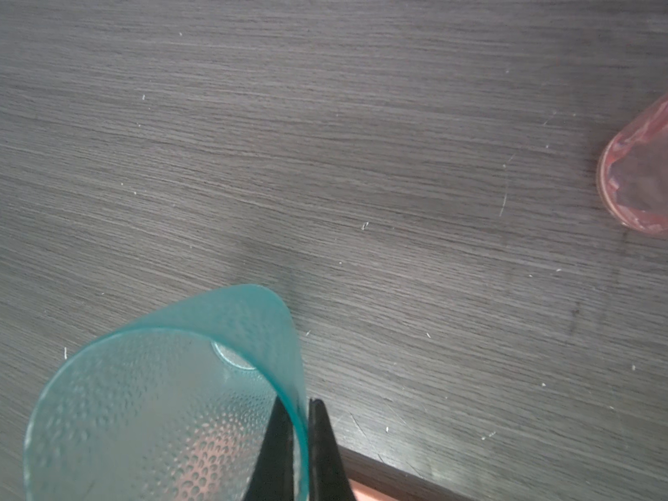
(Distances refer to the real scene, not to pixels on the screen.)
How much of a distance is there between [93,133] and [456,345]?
320 mm

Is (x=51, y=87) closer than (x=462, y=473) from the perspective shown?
No

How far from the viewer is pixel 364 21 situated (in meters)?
0.192

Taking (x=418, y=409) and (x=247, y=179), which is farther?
(x=247, y=179)

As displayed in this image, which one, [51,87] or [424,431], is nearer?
[424,431]

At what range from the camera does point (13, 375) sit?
23.0cm

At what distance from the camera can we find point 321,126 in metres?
0.195

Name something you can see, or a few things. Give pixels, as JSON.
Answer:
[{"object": "pink tumbler", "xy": [665, 173]}, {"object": "teal tumbler", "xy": [170, 412]}]

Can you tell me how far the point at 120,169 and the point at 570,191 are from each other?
1.039 feet

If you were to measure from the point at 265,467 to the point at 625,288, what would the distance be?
0.676 ft

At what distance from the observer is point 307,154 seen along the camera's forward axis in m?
0.196

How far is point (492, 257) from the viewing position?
0.177 m

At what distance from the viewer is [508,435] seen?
17.3 cm

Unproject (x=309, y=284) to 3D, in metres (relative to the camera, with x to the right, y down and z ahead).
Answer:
(-0.018, 0.022, 0.193)

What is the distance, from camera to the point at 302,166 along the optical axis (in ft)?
0.643

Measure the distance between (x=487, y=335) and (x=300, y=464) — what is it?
150mm

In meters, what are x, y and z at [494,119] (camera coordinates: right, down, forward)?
(0.096, -0.075, 0.179)

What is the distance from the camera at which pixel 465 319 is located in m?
0.178
